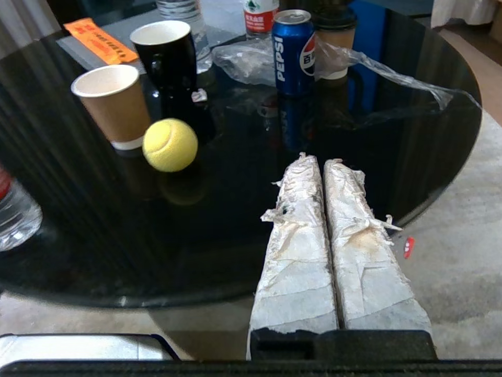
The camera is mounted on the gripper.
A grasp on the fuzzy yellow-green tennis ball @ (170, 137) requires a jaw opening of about 2.5 inches.
